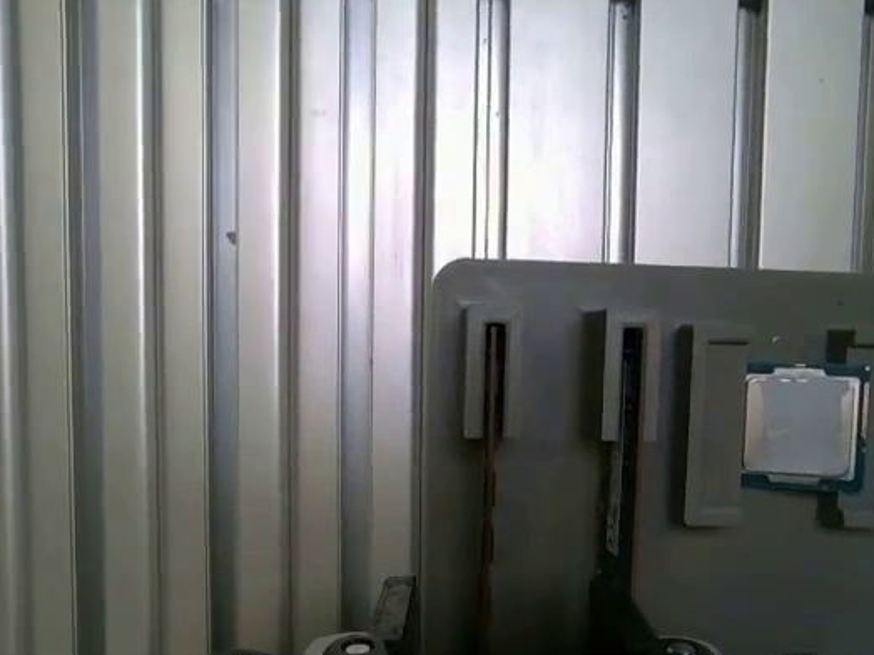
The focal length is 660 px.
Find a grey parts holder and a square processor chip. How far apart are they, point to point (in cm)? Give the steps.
Grey parts holder: pixel (759, 573), depth ≈ 20.1 cm
Square processor chip: pixel (802, 440), depth ≈ 18.9 cm
Difference in the image plane ≈ 4.2 cm
Depth difference = 20.1 - 18.9 = 1.2 cm
Total distance = sqrt(difference in the image plane^2 + depth difference^2) = sqrt(4.2^2 + 1.2^2) = 4.4 cm
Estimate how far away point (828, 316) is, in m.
0.196
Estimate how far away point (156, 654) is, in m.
0.200
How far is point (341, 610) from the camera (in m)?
0.202
